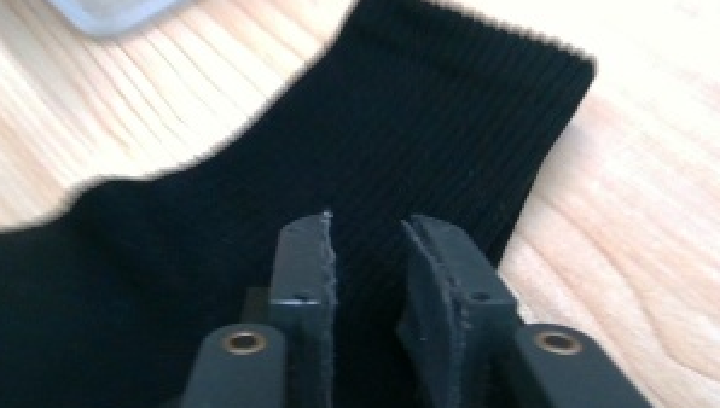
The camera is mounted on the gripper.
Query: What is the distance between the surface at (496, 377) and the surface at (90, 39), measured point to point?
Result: 18.0 centimeters
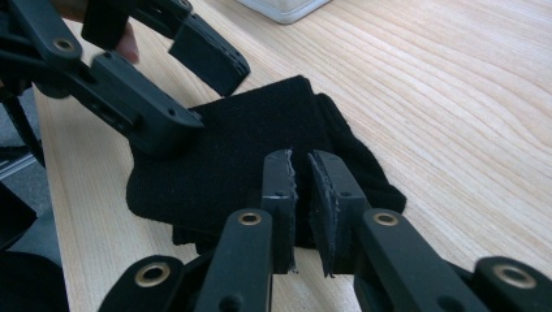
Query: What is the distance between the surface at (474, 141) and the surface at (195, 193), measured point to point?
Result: 13.9 centimeters
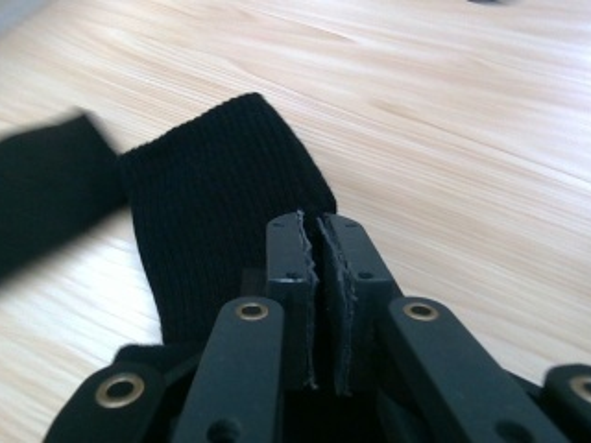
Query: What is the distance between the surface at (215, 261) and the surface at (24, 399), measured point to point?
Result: 8.1 centimeters
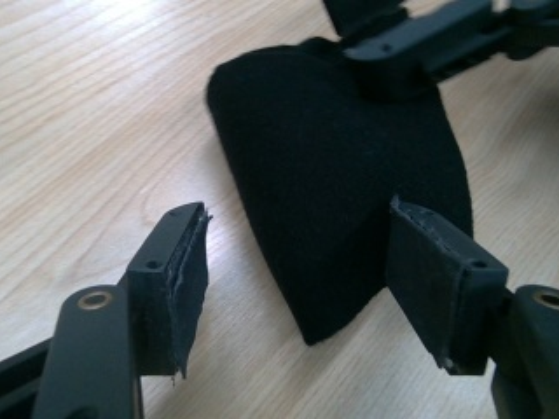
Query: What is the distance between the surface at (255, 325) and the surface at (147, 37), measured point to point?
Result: 13.2 centimeters
